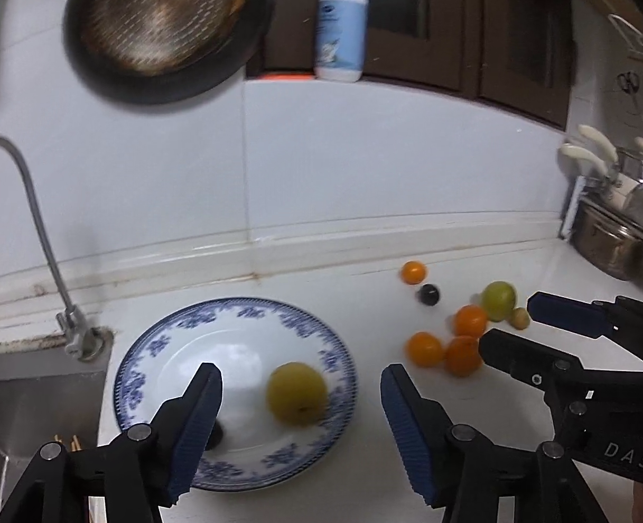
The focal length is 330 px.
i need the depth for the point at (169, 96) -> 27.8 centimeters.
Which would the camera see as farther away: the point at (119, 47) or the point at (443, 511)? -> The point at (119, 47).
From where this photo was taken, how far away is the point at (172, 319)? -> 31.7 centimeters.
